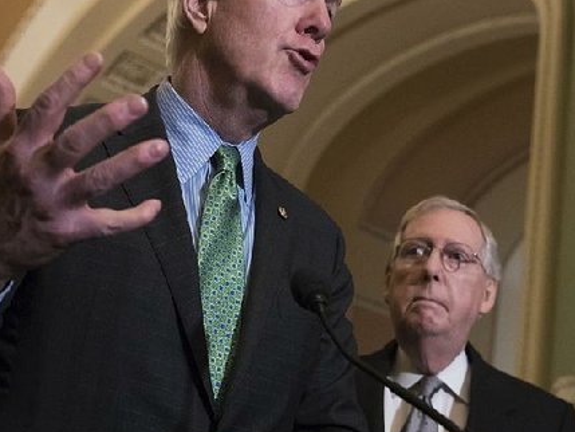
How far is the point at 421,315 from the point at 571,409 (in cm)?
39

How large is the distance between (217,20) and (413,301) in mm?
1230

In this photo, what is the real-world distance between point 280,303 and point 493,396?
1.20 metres

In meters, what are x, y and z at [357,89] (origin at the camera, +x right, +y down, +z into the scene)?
(0.49, -0.89, 10.15)

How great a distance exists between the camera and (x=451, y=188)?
10699 millimetres

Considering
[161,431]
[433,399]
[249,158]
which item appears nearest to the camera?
[161,431]

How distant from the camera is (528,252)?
754cm

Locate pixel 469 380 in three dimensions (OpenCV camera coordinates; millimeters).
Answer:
(417, 376, 3304)

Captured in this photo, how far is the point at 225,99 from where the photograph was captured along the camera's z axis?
2.20 metres

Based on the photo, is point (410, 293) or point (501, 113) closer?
point (410, 293)

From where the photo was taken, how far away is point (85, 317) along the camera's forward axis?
1.90 meters

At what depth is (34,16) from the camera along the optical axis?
34.8 feet

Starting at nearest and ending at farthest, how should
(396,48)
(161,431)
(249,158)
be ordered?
(161,431)
(249,158)
(396,48)

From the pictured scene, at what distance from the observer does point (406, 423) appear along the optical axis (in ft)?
10.3

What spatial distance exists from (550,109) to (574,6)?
2.17 ft

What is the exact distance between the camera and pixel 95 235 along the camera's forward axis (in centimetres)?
161

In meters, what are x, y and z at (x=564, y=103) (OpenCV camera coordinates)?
(1.47, -0.59, 7.63)

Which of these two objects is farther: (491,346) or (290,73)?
(491,346)

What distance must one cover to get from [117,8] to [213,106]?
8.19 metres

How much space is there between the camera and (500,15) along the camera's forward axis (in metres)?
9.36

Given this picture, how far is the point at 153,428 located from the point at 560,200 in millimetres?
5884

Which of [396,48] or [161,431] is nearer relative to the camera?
[161,431]

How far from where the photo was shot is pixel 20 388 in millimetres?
1863
